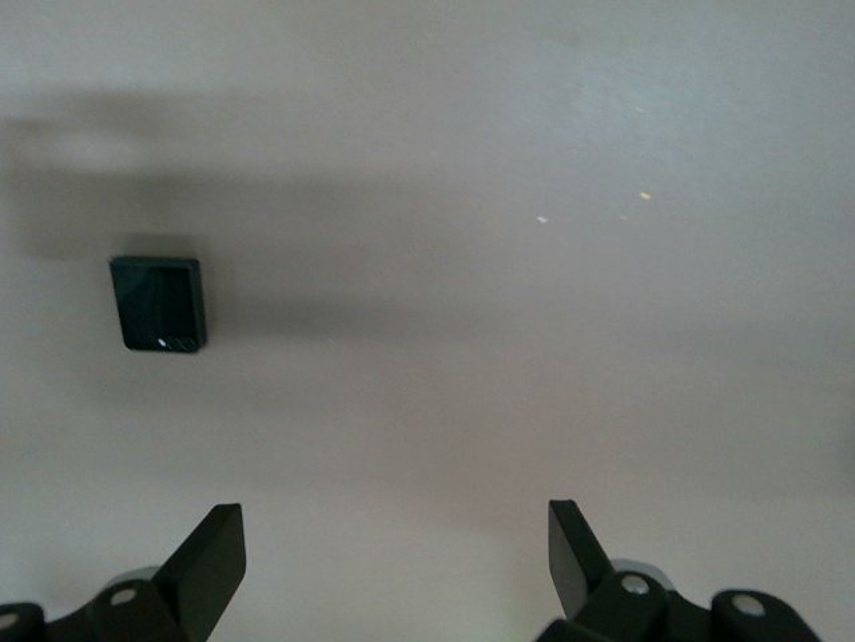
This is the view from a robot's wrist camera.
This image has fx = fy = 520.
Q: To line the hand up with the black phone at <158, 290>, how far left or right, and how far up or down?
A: Left by 8.6 inches / up by 2.2 inches.
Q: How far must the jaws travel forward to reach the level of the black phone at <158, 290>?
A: 11.1 inches.
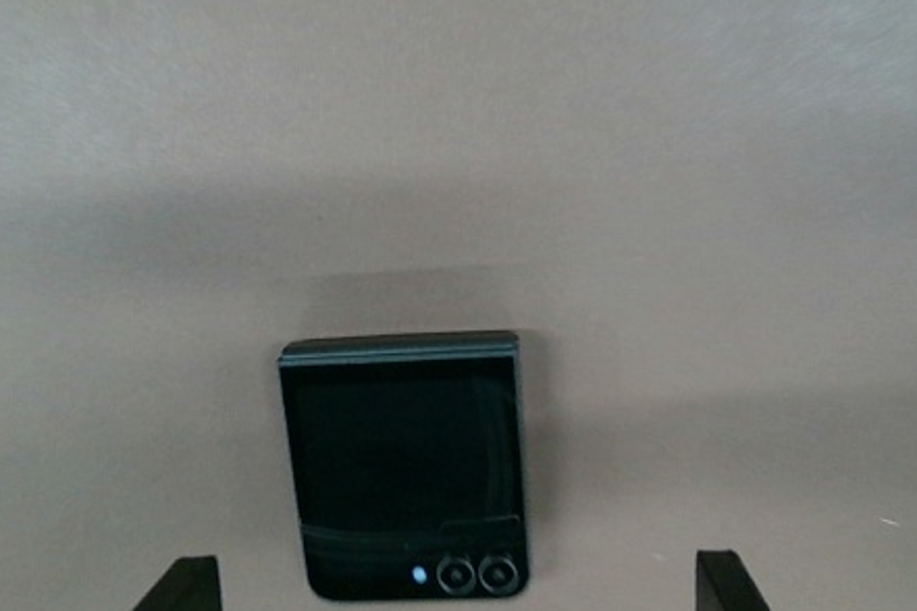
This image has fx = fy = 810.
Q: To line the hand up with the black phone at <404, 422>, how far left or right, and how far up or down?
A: Left by 0.8 inches / up by 0.4 inches.
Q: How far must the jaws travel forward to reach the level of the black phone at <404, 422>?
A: 2.8 inches.
